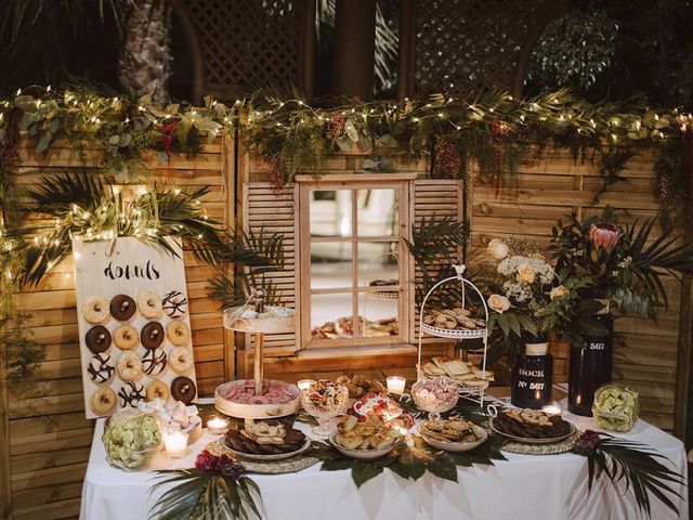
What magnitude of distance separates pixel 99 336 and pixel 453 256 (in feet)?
6.89

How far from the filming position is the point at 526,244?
4738 millimetres

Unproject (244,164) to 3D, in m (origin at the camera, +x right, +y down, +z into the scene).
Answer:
(-0.58, -0.55, 4.38)

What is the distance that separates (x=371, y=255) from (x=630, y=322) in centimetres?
720

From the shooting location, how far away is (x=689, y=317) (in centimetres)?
486

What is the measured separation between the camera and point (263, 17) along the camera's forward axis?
465 cm

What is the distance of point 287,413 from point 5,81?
17.0 ft

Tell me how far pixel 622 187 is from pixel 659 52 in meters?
2.67

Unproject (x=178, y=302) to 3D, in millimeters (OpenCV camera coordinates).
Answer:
(-889, 226, 4070)

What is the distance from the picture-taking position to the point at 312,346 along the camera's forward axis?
15.0 ft

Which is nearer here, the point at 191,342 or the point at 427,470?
the point at 427,470

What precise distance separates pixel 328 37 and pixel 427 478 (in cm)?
619

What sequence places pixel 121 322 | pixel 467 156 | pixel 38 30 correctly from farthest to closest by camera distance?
pixel 38 30
pixel 467 156
pixel 121 322

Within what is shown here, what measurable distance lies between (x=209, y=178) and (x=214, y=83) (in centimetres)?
59

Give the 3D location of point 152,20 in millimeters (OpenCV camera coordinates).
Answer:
(-1997, -2465, 7918)

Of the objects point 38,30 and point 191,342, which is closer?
point 191,342

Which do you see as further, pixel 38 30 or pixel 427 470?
pixel 38 30

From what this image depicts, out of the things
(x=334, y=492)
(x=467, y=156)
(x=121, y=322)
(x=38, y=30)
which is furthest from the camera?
(x=38, y=30)

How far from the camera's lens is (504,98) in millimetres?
4484

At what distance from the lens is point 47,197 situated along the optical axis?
3979 mm

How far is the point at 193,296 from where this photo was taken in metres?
4.39

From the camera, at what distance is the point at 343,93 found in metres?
4.79

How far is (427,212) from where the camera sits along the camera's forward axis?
4.59 m
